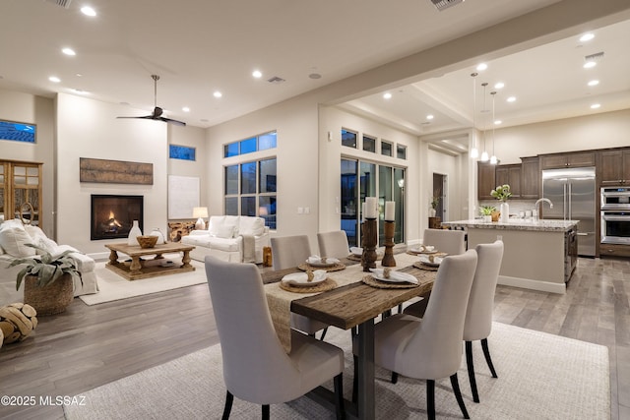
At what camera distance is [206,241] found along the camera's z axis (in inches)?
246

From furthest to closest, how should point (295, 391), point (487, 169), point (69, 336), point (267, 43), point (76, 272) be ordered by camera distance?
1. point (487, 169)
2. point (267, 43)
3. point (76, 272)
4. point (69, 336)
5. point (295, 391)

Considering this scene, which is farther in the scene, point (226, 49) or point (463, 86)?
point (463, 86)

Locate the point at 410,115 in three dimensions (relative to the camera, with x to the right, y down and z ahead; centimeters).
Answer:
(220, -217, 724)

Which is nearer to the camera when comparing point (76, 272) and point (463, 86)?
point (76, 272)

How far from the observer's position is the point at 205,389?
2018 mm

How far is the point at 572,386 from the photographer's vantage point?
2.04 metres

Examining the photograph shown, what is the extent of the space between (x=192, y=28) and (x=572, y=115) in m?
7.98

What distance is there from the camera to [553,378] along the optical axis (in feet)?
7.02

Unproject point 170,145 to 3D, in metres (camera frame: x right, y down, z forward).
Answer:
(-3.68, -1.66, 8.05)

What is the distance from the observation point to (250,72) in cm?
510

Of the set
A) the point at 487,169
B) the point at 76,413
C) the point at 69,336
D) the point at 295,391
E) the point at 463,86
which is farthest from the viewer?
the point at 487,169

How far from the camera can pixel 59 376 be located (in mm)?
2172

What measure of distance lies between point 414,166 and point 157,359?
7654 mm

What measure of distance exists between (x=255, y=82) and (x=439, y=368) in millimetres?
5234

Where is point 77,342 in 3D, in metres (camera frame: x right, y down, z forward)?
(-2.03, 1.13, 2.69)

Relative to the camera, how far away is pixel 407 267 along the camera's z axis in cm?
230

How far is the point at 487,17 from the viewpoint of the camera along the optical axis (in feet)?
11.4

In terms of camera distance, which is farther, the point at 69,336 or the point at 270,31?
the point at 270,31

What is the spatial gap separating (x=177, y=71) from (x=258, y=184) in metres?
2.89

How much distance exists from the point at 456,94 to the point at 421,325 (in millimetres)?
5740

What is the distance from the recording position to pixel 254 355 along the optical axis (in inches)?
52.5

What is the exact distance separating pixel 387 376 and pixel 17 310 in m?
3.10
